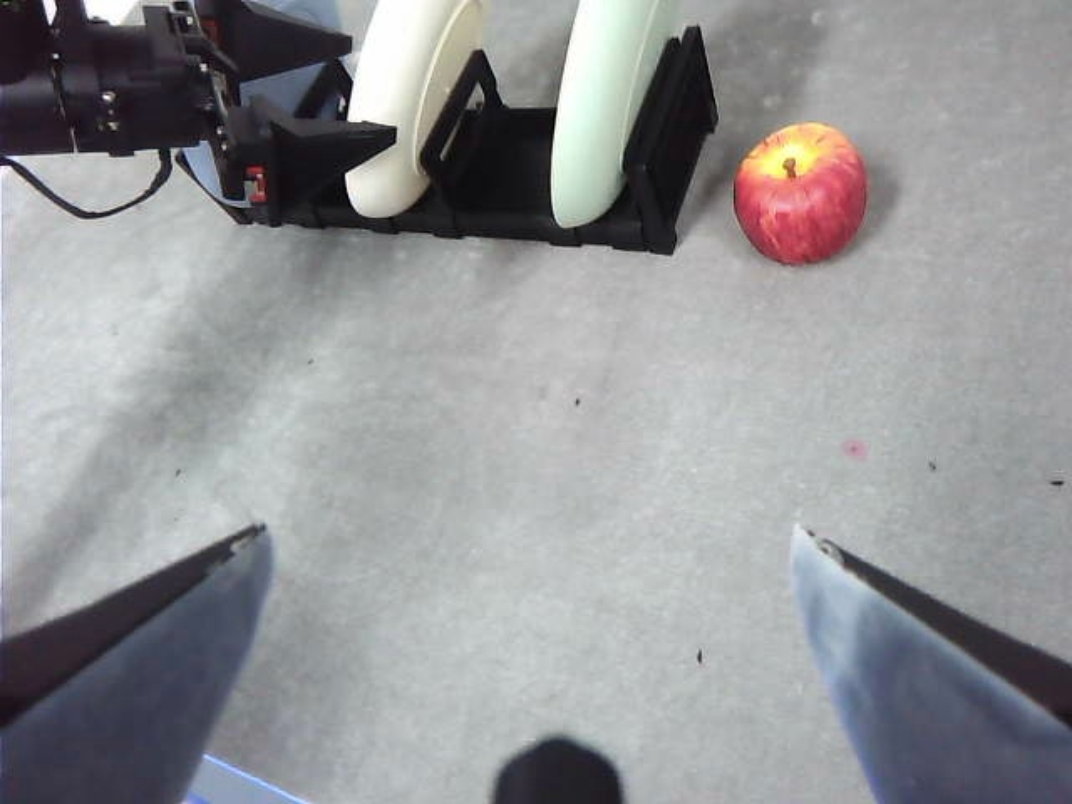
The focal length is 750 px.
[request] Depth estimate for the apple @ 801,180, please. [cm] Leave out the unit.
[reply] 40.6
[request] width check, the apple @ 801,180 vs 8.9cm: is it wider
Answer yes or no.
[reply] No
